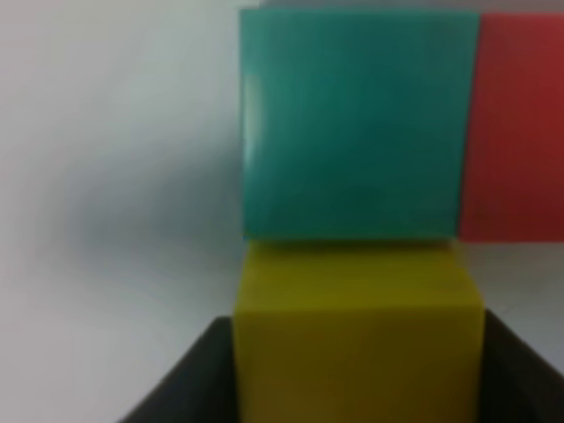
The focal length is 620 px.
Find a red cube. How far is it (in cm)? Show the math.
Position in the image: (558, 127)
Edge pixels: (553, 14), (553, 241)
Span in pixels = 241 - 14 = 227 px
Physical span ≈ 4.1 cm
Depth = focal length · physical span / span in pixels = 620 · 4.1 / 227 = 11.2 cm
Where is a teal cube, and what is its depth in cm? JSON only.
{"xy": [354, 127], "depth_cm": 11.2}
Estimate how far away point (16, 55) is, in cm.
14.4
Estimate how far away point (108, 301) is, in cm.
15.8
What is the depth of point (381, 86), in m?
0.111
